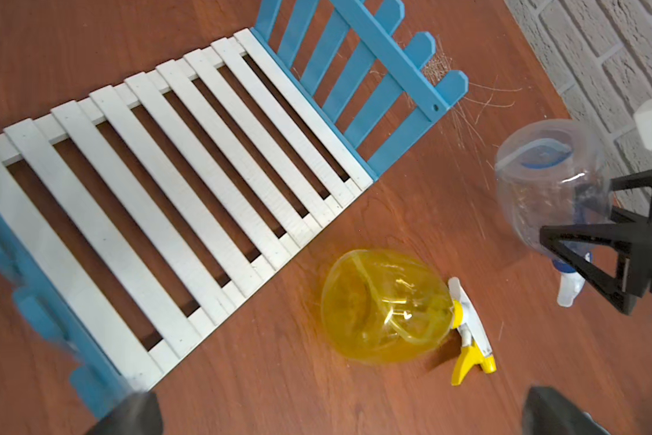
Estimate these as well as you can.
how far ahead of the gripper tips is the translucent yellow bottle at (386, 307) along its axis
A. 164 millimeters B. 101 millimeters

A

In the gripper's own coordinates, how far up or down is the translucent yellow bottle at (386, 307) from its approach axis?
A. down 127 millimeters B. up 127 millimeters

A

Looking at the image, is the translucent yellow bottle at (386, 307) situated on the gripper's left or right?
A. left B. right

B

